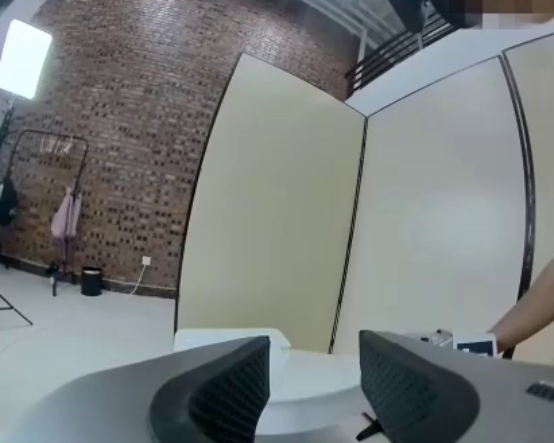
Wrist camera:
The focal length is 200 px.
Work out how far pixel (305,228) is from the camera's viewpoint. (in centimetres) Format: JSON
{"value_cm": 108.0}

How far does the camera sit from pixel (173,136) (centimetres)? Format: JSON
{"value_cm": 223.5}

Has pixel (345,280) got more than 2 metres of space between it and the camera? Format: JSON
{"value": false}

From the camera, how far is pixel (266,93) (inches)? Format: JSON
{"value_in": 39.4}

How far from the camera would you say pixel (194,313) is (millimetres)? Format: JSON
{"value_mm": 882}

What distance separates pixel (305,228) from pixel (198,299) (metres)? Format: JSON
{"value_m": 0.632}

